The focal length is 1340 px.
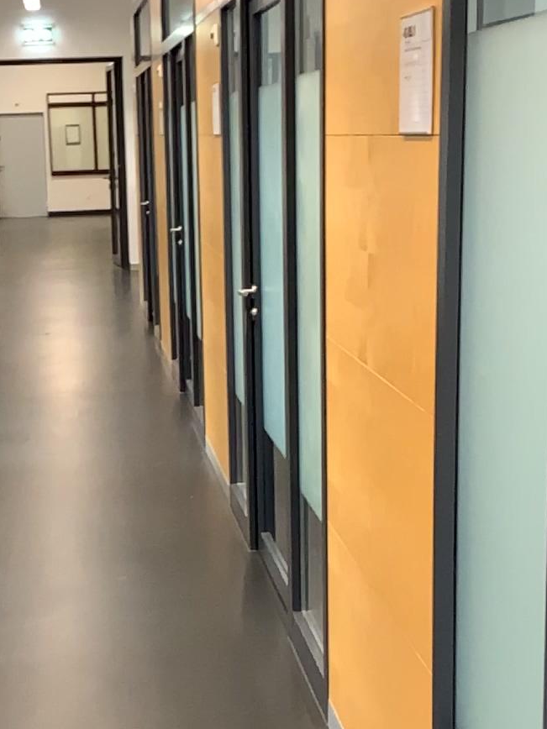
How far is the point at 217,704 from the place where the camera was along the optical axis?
375 centimetres

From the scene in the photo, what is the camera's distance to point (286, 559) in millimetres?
4873

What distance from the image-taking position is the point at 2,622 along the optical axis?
437 centimetres

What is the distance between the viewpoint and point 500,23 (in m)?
2.13

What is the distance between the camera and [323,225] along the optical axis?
9.89 ft

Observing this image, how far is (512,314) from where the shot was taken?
200 centimetres

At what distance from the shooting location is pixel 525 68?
2.00 meters

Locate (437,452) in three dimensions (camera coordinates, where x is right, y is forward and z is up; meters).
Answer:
(0.30, 2.47, -0.16)

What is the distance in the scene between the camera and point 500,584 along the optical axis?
2.10 meters

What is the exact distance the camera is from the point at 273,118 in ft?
15.5
